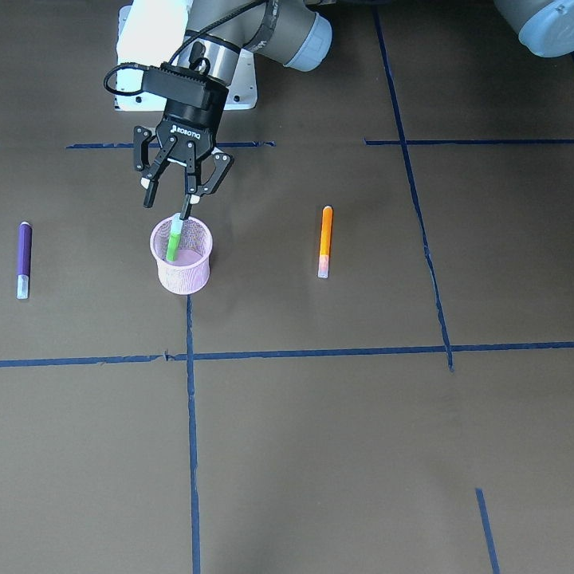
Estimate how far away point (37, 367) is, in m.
0.82
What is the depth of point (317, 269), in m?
0.91
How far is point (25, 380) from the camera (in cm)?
80.8
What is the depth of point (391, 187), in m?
0.97
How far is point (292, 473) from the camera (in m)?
0.77
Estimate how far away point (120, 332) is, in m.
0.84
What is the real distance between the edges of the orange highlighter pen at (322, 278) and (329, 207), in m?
0.13
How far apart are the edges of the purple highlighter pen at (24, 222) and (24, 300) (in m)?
0.13
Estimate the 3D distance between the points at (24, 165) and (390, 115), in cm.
67.9
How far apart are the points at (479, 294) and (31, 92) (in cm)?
86.9
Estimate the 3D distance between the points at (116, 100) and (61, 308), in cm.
42.1
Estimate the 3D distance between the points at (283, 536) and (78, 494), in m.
0.28
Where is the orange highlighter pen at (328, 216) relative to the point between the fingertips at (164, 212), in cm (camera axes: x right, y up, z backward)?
25.8, 1.8, -17.4
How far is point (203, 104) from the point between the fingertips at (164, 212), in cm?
15.5
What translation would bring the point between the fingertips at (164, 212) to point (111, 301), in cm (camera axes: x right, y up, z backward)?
-9.6, -12.6, -10.5
